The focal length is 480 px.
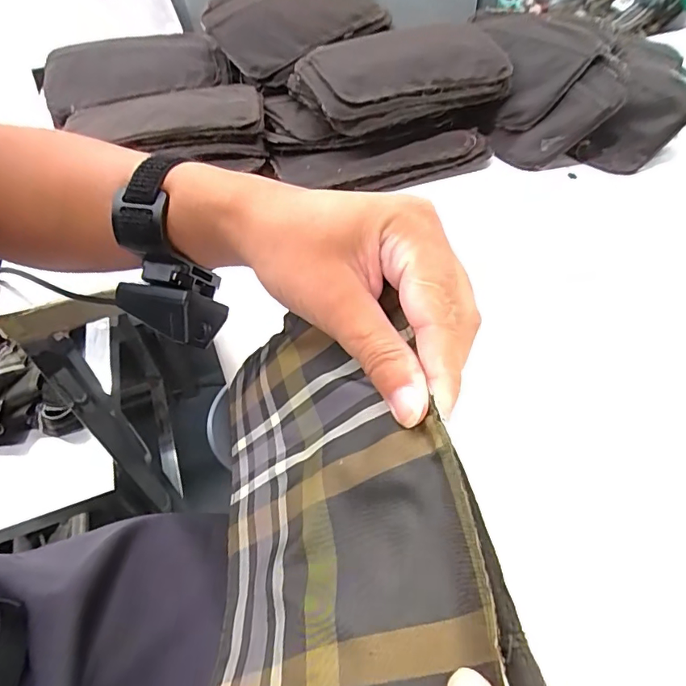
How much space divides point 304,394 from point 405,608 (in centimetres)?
10.7

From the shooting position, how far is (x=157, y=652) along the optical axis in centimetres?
32.4

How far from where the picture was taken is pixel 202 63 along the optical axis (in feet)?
1.896

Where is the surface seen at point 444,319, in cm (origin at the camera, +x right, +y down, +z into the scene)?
(4.0, -0.9, 18.9)

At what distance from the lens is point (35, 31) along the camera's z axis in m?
1.030

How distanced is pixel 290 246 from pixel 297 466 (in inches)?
4.06

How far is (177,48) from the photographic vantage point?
0.596 m

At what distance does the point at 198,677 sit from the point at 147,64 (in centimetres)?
63.7

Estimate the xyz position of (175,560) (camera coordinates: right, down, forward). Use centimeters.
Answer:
(-12.2, 15.8, 35.1)

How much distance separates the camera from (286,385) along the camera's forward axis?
251 millimetres

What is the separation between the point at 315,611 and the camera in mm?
180

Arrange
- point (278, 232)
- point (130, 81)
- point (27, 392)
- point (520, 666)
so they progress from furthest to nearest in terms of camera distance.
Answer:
point (27, 392)
point (130, 81)
point (278, 232)
point (520, 666)

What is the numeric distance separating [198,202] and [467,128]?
364 mm

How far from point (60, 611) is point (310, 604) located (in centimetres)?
22.7

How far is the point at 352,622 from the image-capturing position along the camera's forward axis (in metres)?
0.170

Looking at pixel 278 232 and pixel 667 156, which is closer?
pixel 278 232

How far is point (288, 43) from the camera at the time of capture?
548 millimetres

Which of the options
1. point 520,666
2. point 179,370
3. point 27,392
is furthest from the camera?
point 179,370

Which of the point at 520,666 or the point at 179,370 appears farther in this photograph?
the point at 179,370

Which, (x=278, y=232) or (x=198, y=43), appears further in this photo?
(x=198, y=43)

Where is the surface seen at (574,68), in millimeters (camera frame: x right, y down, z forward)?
(234, -278, 489)

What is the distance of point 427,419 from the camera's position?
18.9 cm

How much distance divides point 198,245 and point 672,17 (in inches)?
50.35
